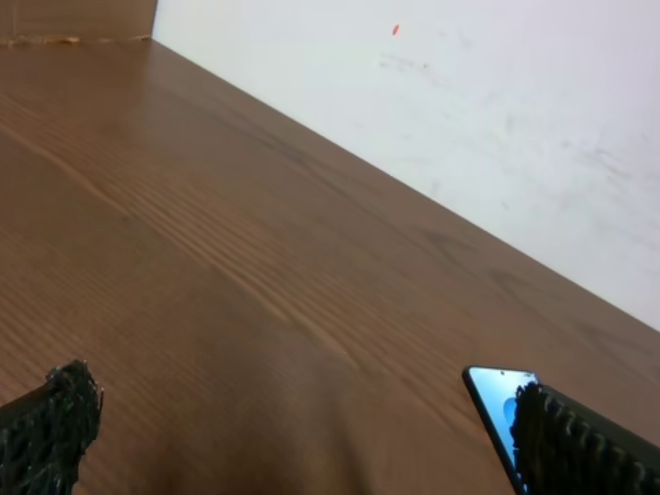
Q1. Report the depth value at the white wall @ (x=523, y=138). Answer in cm.
A1. 55.6

Q2. depth of the phone @ (x=498, y=400)
Answer in cm.
A2. 34.7

Q3. What is the true 3D distance from the white wall @ (x=523, y=138) to the surface at (x=303, y=132), in cm?
A3. 28.3

Q4. Judging by depth only, is the surface at (x=3, y=44) nearer to the viewer than the surface at (x=61, y=308)?
A4. No

Q5. Which of the surface at (x=492, y=297) and the surface at (x=10, y=347) is at the front, depth-wise?
A5. surface at (x=10, y=347)

